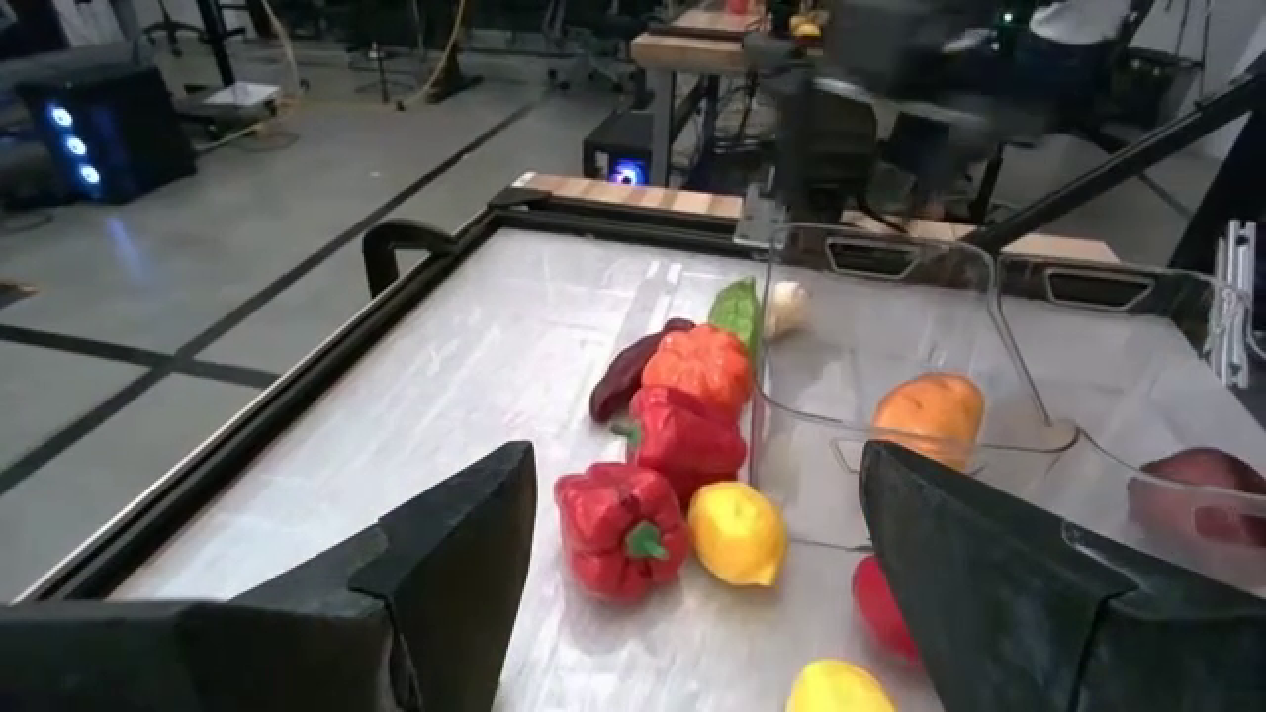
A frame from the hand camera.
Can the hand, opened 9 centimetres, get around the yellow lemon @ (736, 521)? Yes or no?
Yes.
